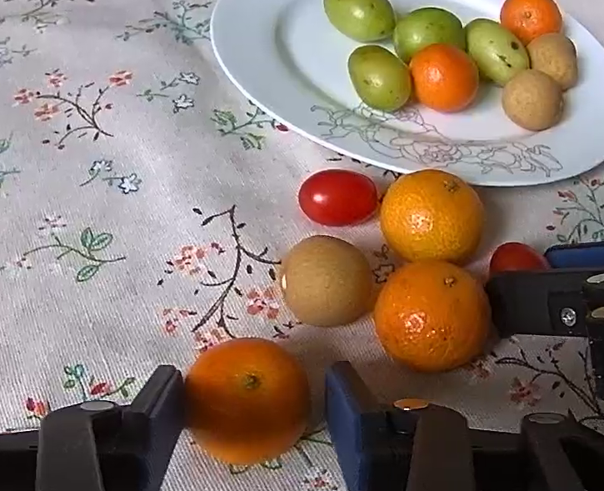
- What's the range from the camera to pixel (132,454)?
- approximately 0.100 m
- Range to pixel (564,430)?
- approximately 0.093 m
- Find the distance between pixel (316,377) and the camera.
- approximately 0.176 m
